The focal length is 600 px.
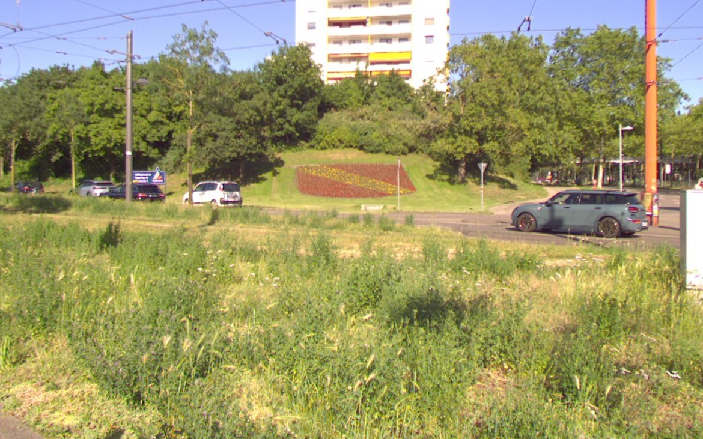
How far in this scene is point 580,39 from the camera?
240 ft

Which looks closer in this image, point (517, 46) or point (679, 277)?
point (679, 277)

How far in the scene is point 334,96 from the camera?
57.5 meters

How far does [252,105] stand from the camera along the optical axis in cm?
4310

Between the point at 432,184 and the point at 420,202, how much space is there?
5967 mm

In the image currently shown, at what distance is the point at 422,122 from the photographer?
54160mm

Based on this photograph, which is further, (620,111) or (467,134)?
(620,111)

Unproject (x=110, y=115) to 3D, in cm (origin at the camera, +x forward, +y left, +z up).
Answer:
(5461, 2255, 946)

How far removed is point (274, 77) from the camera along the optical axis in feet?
167

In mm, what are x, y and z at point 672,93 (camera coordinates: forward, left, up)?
(70924, -37711, 14395)

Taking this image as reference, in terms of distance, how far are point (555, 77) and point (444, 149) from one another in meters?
35.8

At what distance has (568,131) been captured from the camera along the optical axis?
70312 mm

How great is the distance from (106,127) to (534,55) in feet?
170

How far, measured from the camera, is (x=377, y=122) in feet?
180

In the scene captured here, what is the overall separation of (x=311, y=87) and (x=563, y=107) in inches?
1326

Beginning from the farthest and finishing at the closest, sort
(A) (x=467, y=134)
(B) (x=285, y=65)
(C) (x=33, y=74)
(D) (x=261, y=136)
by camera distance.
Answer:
(C) (x=33, y=74), (D) (x=261, y=136), (B) (x=285, y=65), (A) (x=467, y=134)

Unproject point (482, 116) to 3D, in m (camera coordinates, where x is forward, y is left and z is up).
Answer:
(46.23, -10.12, 7.76)

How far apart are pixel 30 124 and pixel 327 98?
89.7 ft

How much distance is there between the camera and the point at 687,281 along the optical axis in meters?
6.88

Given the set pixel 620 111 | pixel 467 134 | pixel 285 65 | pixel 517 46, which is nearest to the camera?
pixel 467 134

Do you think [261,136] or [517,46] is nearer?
[261,136]

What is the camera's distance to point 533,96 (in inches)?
2849

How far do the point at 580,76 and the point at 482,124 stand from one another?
34.1m
